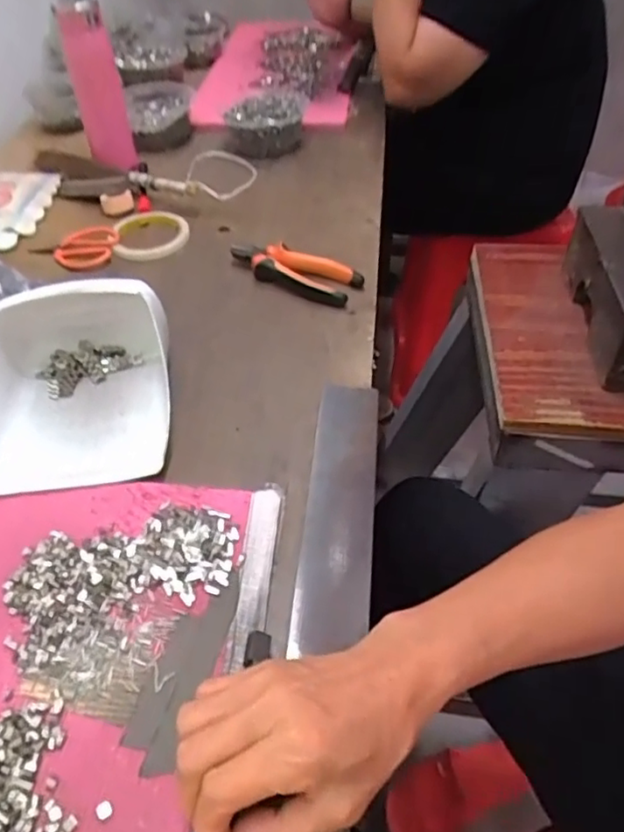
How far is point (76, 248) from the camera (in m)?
0.734
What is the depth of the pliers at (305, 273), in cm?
67.7
